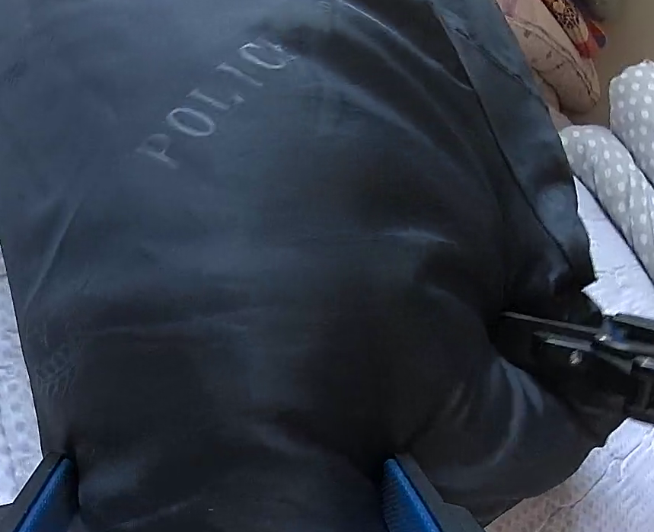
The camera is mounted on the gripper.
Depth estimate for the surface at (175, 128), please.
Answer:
Its depth is about 4.0 in.
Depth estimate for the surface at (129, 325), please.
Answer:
Its depth is about 3.6 in.
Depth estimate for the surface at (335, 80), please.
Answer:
Its depth is about 4.4 in.
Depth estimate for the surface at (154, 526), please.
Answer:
Its depth is about 3.4 in.
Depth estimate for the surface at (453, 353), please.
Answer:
Its depth is about 4.5 in.
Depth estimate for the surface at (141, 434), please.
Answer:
Its depth is about 3.5 in.
